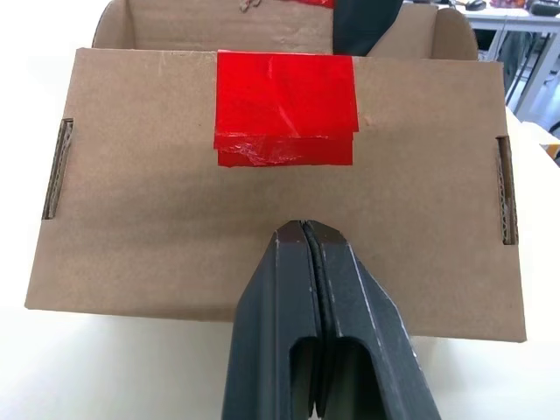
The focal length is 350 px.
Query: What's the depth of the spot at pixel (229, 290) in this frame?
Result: ~9.9 cm
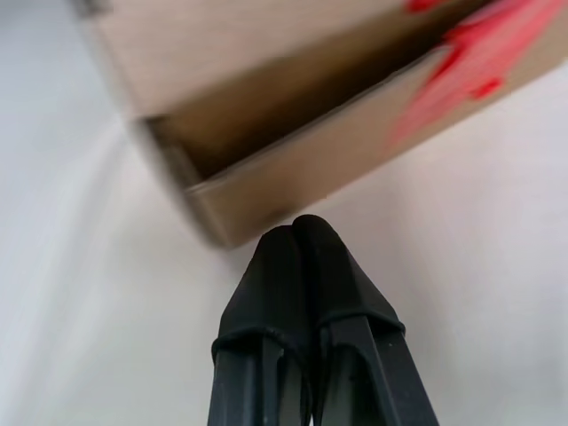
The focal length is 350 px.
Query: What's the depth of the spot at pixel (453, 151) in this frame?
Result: ~11.4 cm
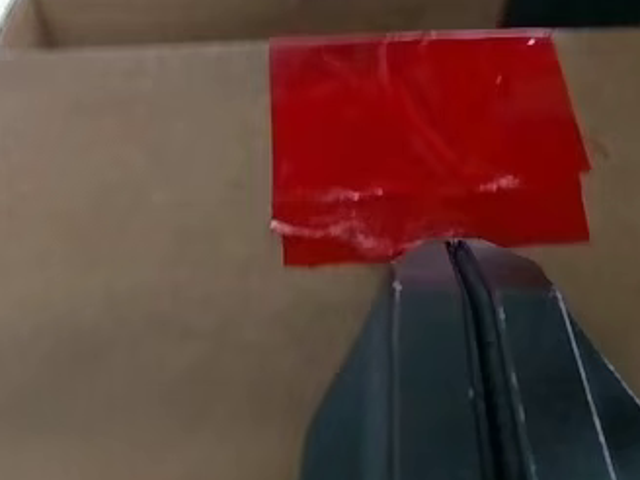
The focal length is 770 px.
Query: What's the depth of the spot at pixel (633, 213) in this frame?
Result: ~10.3 cm
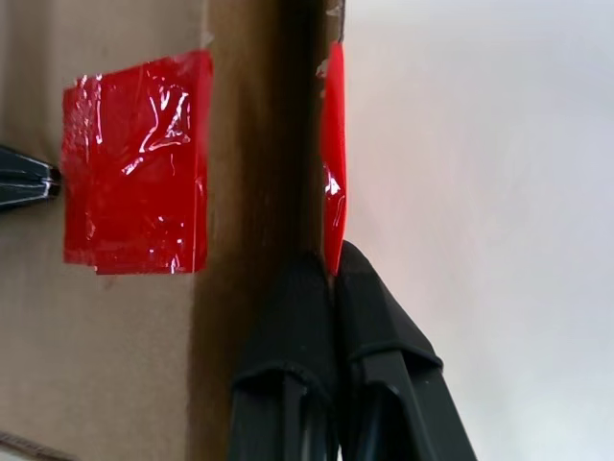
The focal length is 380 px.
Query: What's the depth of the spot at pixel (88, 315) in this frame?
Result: ~8.9 cm
